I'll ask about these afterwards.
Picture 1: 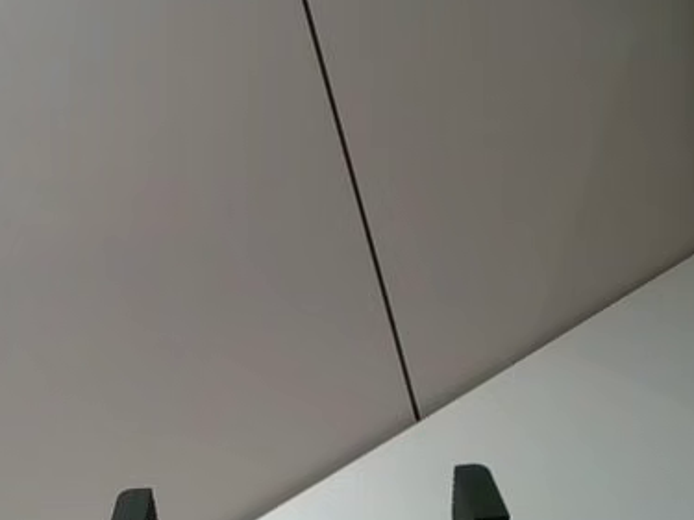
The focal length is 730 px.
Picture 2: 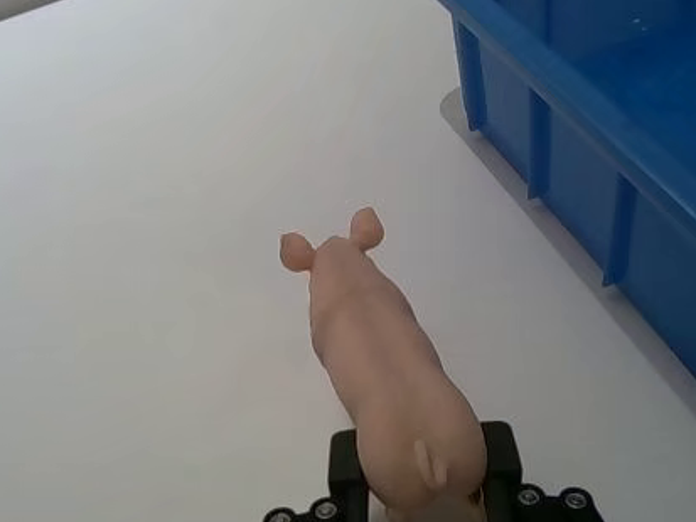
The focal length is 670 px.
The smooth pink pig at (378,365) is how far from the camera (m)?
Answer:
Around 0.146 metres.
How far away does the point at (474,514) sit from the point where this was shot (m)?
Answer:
Around 0.145 metres.
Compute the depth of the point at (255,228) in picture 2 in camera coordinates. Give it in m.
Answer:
Around 0.253 metres.
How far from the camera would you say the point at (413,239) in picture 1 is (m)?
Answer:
Around 0.586 metres.
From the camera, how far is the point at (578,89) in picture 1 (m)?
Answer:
Around 0.650 metres.
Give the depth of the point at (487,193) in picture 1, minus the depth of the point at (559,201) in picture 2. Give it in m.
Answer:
0.395 metres.
